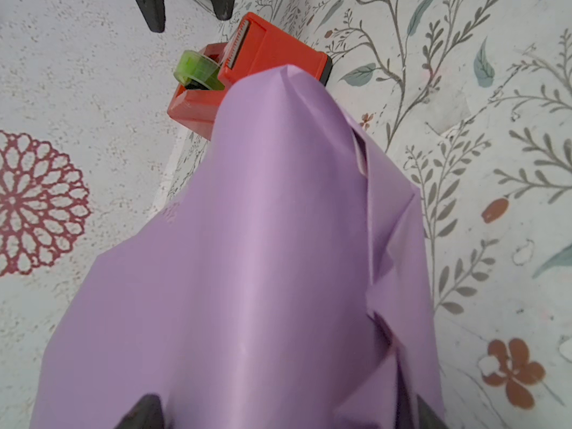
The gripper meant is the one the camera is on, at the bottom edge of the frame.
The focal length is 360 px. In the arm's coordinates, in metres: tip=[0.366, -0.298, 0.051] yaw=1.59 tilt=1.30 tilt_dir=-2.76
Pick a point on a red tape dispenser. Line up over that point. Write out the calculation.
Red tape dispenser: pixel (262, 47)
Spot straight below the gripper: (290, 410)
Offset right in the image ≈ -0.024 m
Offset up in the image ≈ 0.196 m
Image right, in the arm's axes = (cos(yaw), sin(yaw)) = (cos(1.59), sin(1.59)) = (-0.019, 1.000)
Image up, in the arm's axes = (-sin(yaw), cos(yaw)) = (-1.000, -0.019)
Move = offset right × image right + offset up × image up = -0.024 × (-0.019, 1.000) + 0.196 × (-1.000, -0.019) = (-0.196, -0.028) m
New position = tip + move = (0.366, -0.298) + (-0.196, -0.028) = (0.170, -0.326) m
Length of the move = √((-0.196)² + (-0.028)²) = 0.198 m
Lined up to begin with (within 0.02 m)? 0.198 ≥ 0.02, so no
